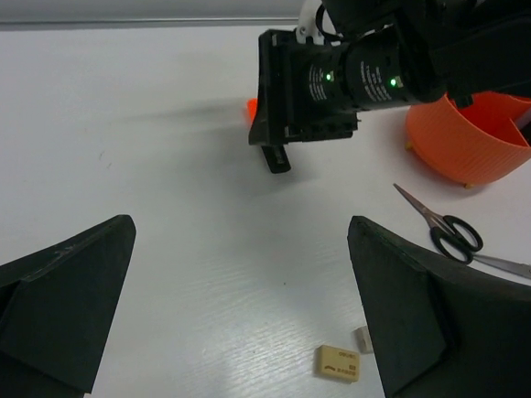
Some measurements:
left or right of the jaws: the orange tub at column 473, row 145 right
The orange tub — how far ahead of the fingertips along the approach axis (centimetres)? No need to be exact. around 19 cm
Which way is the beige eraser at column 337, row 363, left or right of the gripper jaws? right
